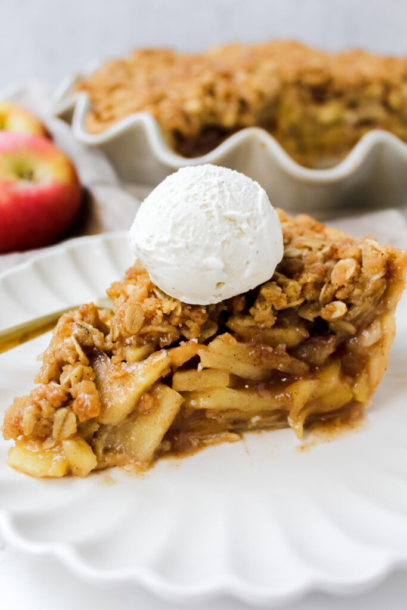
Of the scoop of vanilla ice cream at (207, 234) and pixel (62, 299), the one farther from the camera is pixel (62, 299).
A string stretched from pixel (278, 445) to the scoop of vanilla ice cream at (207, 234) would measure 7.5 cm.
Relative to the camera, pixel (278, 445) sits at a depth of 31.5 cm.
